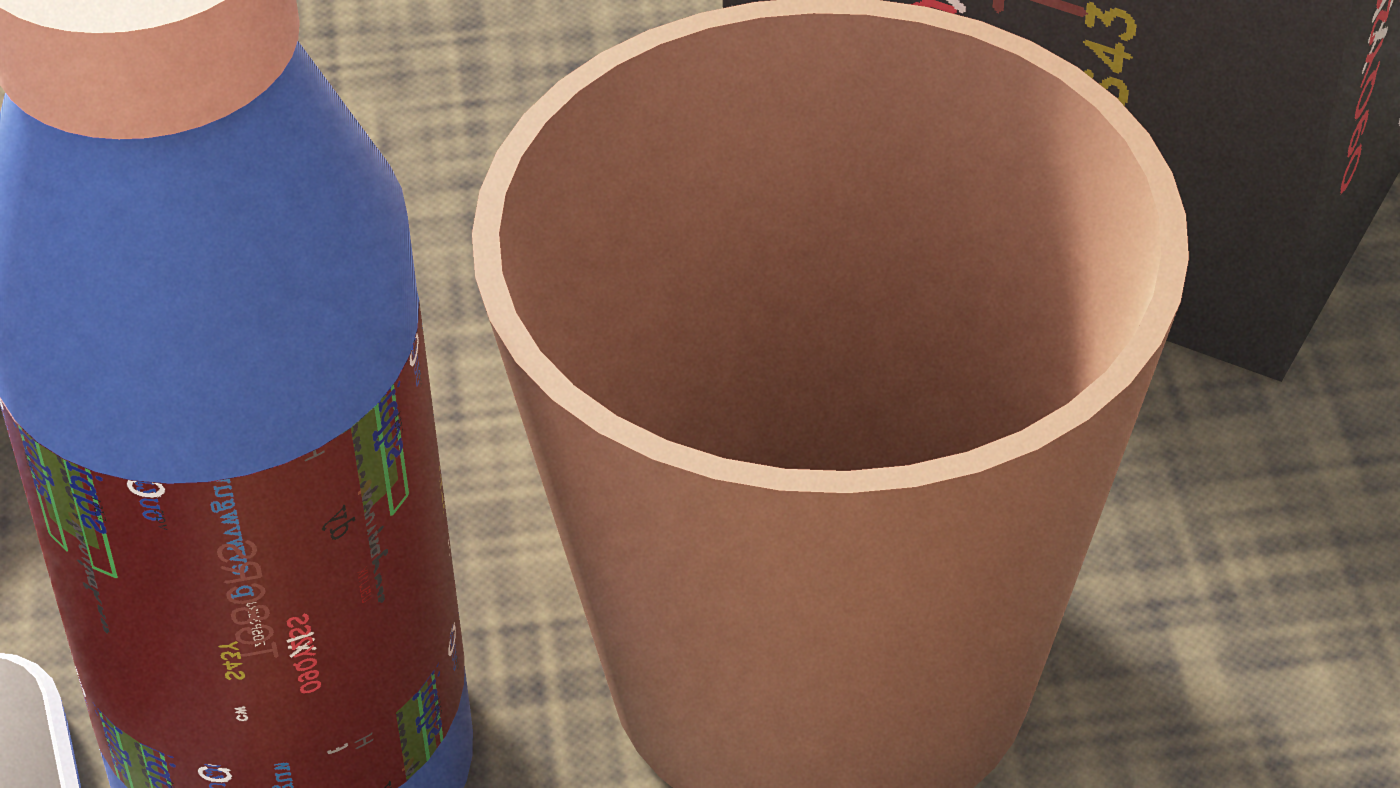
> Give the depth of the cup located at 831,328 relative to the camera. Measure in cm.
Roughly 37.5cm from the viewpoint.
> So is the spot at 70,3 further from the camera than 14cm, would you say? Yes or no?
yes
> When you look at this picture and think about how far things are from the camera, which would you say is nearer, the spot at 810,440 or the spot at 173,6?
The spot at 173,6 is in front.
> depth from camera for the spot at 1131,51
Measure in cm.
Depth: 38.3cm.
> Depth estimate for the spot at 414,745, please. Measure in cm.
The camera is 34.6cm from the spot at 414,745.
